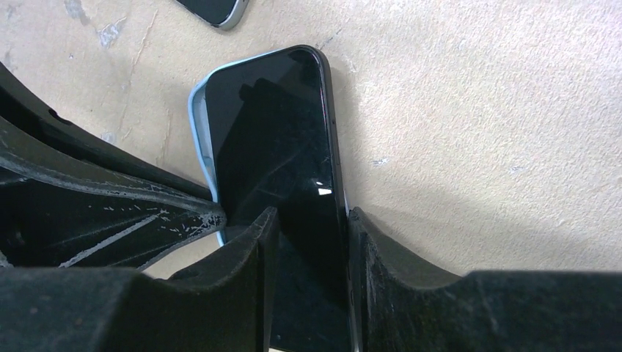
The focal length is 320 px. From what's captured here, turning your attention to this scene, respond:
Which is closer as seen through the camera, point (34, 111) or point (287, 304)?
point (34, 111)

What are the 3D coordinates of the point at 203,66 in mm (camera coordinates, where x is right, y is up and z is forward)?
(-63, 64, 177)

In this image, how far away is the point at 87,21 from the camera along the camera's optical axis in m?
0.207

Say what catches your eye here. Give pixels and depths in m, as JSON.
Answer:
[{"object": "phone", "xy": [272, 147], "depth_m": 0.148}]

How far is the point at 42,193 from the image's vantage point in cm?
11.0

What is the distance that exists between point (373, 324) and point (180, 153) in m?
0.158

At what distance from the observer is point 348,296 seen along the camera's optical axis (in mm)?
145

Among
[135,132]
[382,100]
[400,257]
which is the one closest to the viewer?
[400,257]

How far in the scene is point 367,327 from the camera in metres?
0.093

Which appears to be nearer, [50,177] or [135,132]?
[50,177]

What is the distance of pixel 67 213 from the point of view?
0.118 metres

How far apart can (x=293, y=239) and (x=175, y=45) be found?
13.1 centimetres

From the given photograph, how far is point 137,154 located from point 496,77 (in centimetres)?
20.9

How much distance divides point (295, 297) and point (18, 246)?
0.110 meters

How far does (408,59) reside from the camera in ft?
0.446

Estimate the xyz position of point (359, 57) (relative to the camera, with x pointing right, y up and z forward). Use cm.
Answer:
(1.9, 5.6, 14.4)

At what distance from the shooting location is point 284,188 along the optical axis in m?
0.149

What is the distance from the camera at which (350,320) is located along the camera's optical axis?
147 mm
